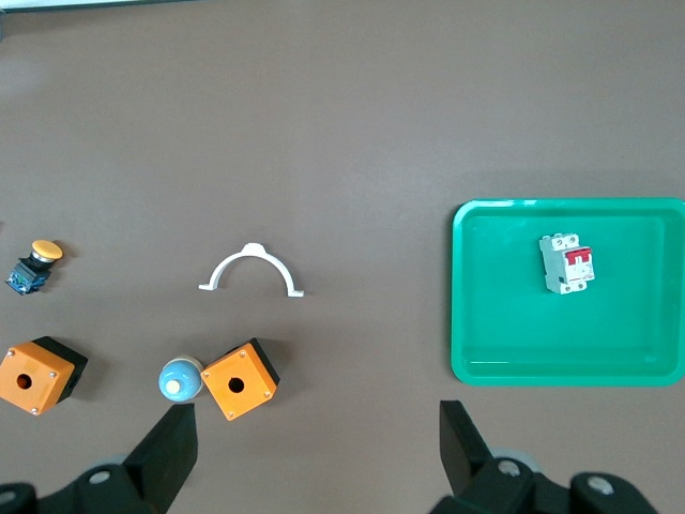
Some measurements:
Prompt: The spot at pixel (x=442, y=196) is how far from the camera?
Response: roughly 597 mm

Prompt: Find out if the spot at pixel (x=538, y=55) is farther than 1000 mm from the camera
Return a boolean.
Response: false

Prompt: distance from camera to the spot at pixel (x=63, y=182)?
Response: roughly 612 mm

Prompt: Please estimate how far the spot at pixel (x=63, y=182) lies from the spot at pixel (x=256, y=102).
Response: roughly 313 mm

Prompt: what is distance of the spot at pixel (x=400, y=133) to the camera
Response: roughly 591 mm

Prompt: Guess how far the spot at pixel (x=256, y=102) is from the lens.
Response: roughly 594 mm

